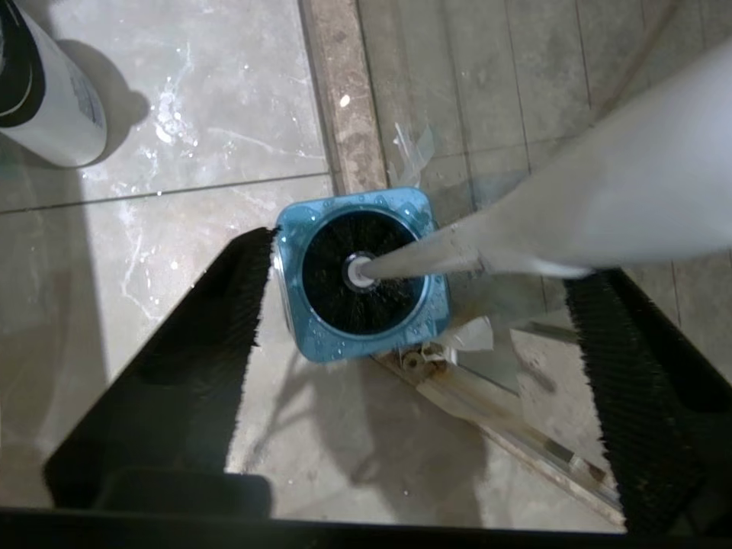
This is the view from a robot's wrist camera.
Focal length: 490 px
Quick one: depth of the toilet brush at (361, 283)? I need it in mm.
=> Around 314 millimeters.
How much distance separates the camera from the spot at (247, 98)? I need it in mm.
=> Around 459 millimeters.
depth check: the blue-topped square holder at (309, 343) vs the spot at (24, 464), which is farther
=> The spot at (24, 464).
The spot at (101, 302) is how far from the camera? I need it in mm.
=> Around 434 millimeters.
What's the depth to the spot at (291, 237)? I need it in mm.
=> Around 298 millimeters.
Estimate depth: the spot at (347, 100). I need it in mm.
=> Around 434 millimeters.
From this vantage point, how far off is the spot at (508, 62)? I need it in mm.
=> Around 476 millimeters.
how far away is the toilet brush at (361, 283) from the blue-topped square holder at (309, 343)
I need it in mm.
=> Around 50 millimeters.
